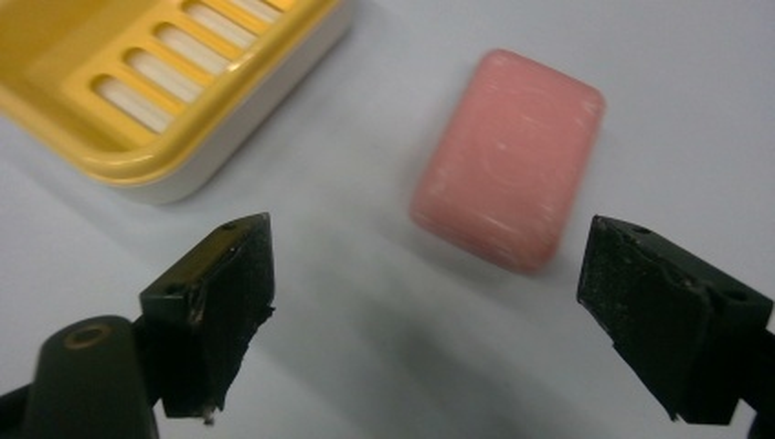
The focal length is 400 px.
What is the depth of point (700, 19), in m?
0.211
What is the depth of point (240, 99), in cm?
13.8
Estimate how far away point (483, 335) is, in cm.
14.9
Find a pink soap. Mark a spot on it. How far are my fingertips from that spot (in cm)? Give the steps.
Where the fingertips would meet: pixel (418, 242), depth: about 11.2 cm
Pink soap: pixel (509, 158), depth: about 14.0 cm
Ahead = object depth - fingertip depth = 14.0 - 11.2 = 2.8 cm
Right of the fingertips: about 3.4 cm
Down from the fingertips: about -2.8 cm
Straight-line distance = sqrt(ahead^2 + right^2 + down^2) = sqrt(2.8^2 + 3.4^2 + (-2.8)^2) = 5.2 cm
